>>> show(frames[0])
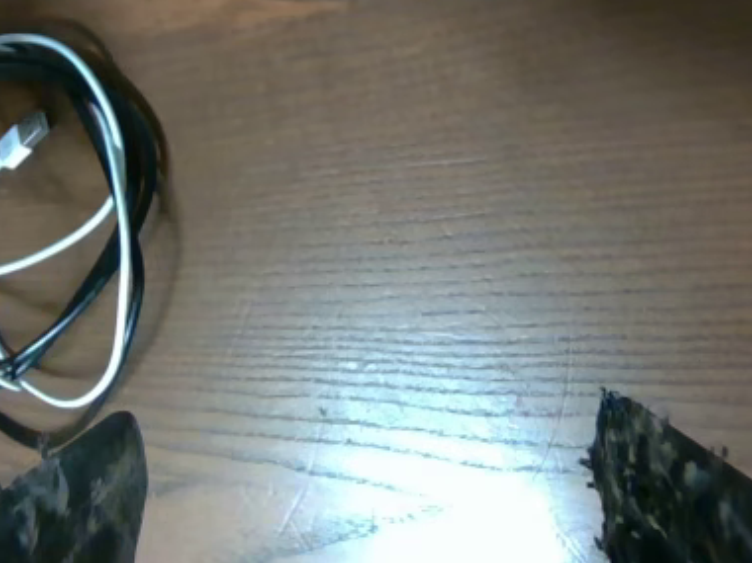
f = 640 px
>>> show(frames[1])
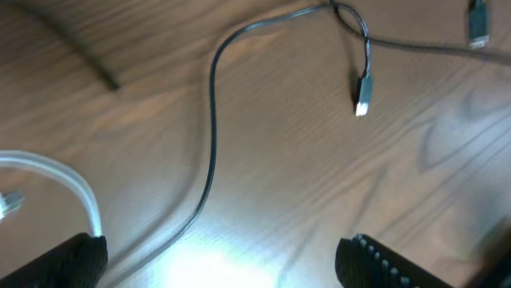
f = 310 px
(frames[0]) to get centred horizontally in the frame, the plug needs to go right.
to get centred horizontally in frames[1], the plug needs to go left.
